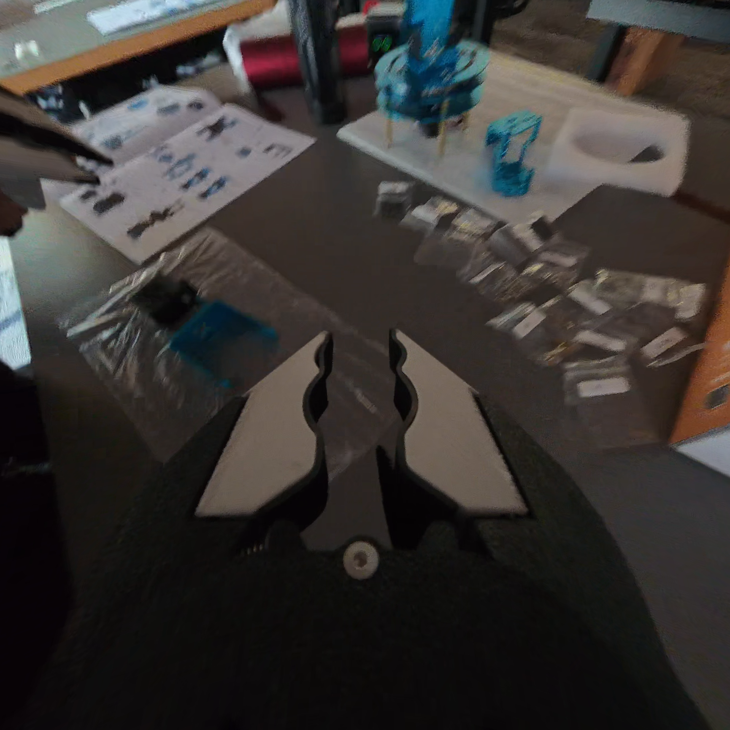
Can you tell if the foam block at <616, 150> is more than 0.1 m away from the camera? Reply YES or NO.
YES
Please tell me the depth of pixel <362, 387> as seen from the camera. [metres]
approx. 0.236 m
Depth comparison between pixel <706, 140> and pixel <606, 393>: which is farther?
pixel <706, 140>
What's the distance to pixel <364, 462> from the camera position (metres)?
approx. 0.209 m
Camera distance of pixel <646, 225> (metres)?
approx. 0.290 m
